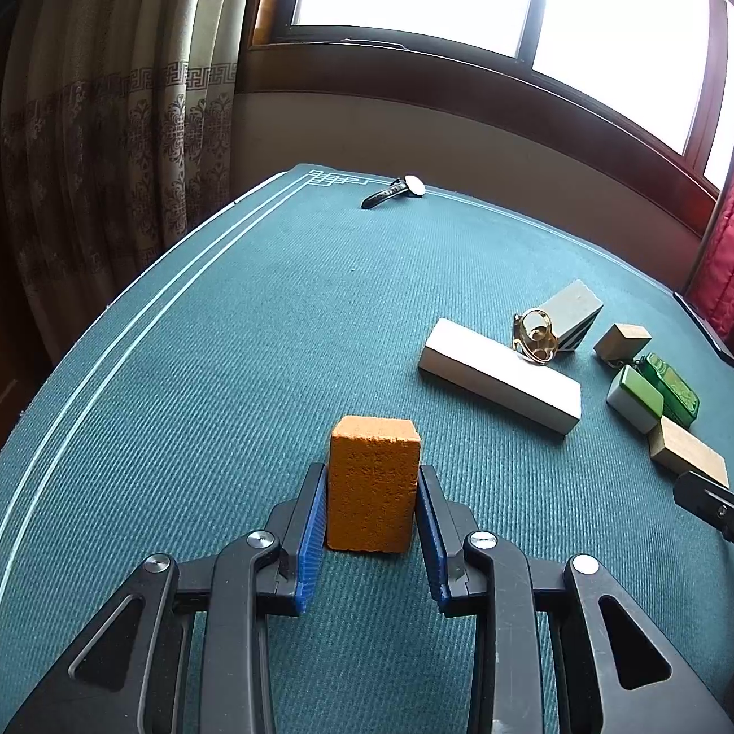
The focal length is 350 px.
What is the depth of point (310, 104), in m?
0.500
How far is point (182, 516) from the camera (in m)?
0.108
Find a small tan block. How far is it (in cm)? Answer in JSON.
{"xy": [623, 340], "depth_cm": 19.4}
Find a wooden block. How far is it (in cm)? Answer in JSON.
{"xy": [372, 464], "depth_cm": 10.8}
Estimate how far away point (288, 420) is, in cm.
14.6
